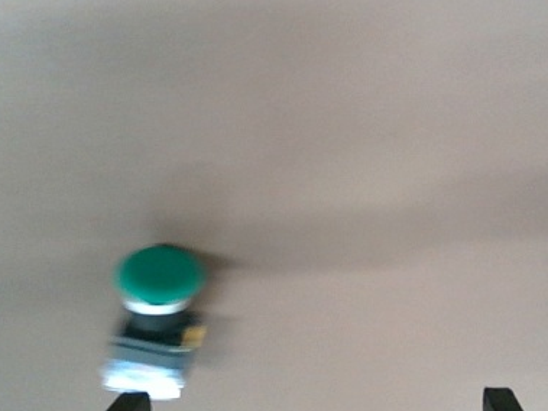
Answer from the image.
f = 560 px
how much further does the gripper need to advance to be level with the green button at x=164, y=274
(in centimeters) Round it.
approximately 11 centimeters
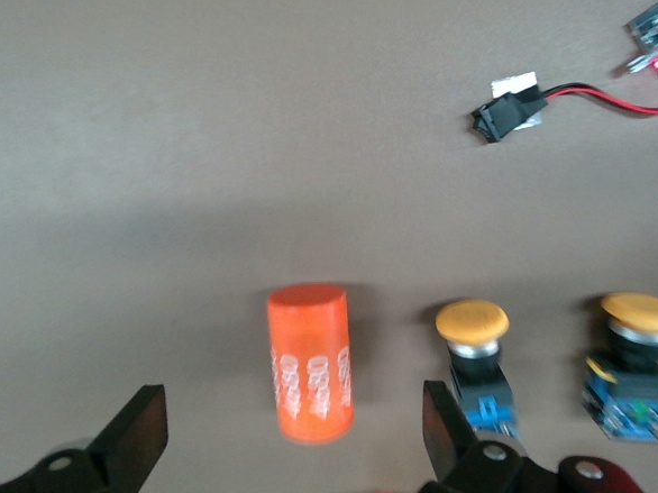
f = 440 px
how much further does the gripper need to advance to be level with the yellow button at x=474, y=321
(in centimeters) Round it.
approximately 8 centimeters
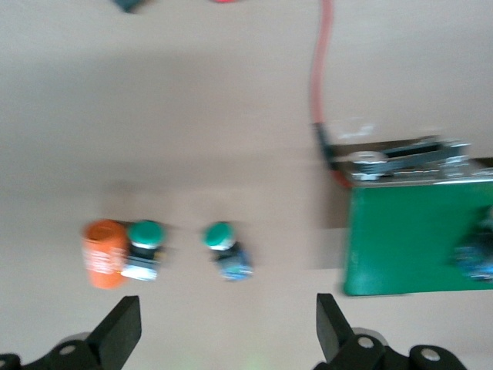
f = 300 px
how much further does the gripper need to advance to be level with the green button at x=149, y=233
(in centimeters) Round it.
approximately 21 centimeters
